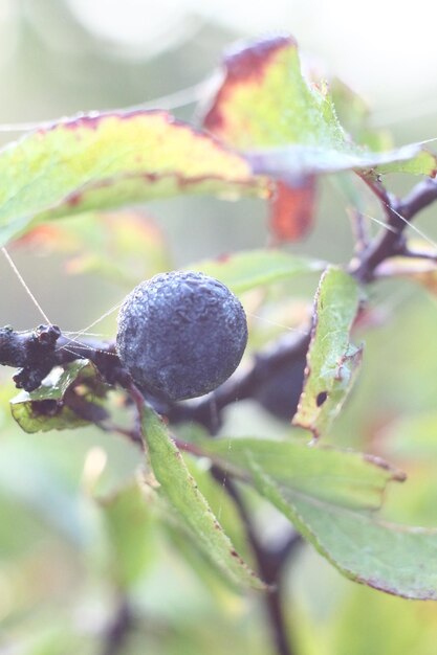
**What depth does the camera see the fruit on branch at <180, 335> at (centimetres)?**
10.5 centimetres.

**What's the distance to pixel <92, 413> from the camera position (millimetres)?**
117 millimetres.

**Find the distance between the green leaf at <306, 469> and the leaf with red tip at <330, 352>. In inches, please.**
0.8 inches.

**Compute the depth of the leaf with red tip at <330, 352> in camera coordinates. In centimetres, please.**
11.1 centimetres.

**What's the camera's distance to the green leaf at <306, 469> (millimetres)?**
128 millimetres.

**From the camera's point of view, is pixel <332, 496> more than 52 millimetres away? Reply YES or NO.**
YES.

